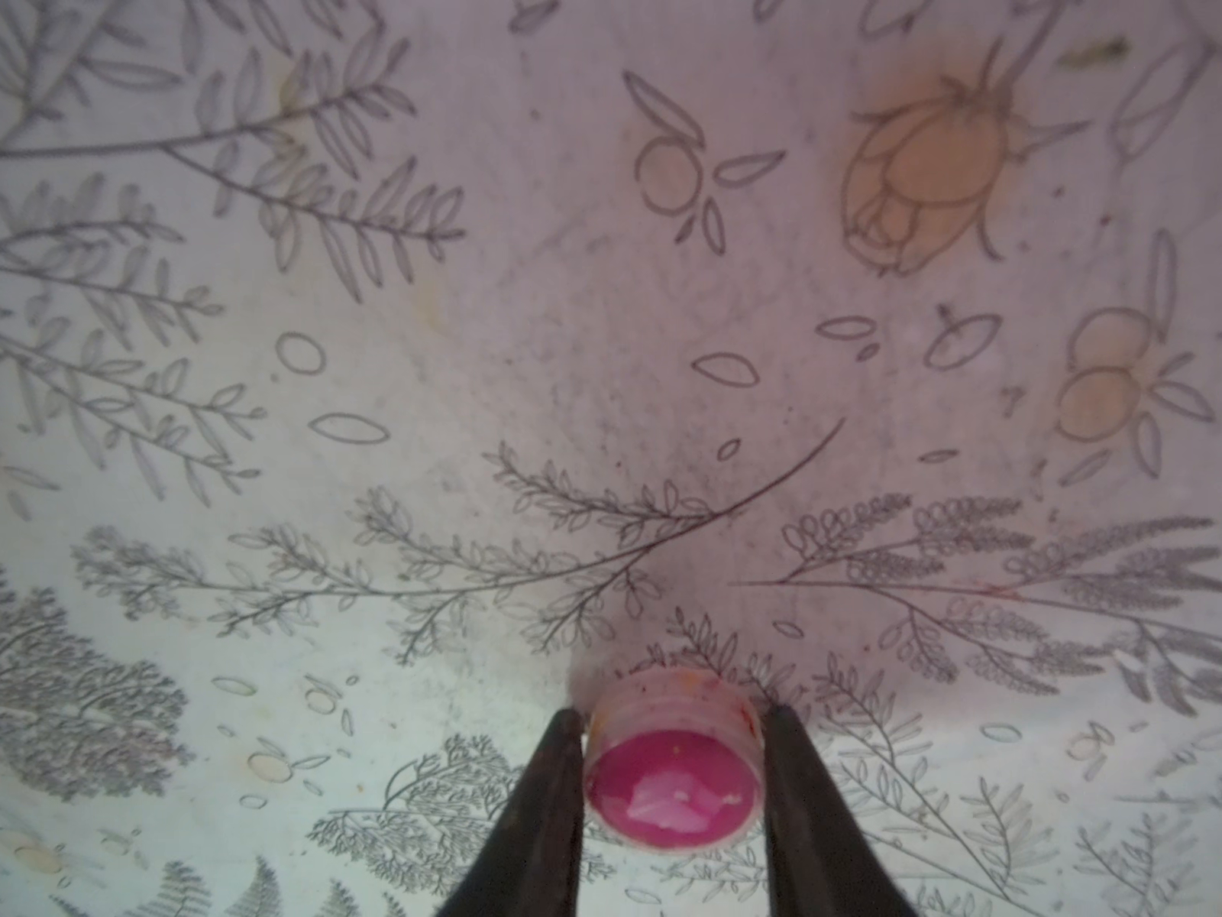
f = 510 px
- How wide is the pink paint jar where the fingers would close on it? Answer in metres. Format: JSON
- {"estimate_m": 0.028}
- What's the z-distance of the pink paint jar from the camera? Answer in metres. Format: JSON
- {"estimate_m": 0.078}
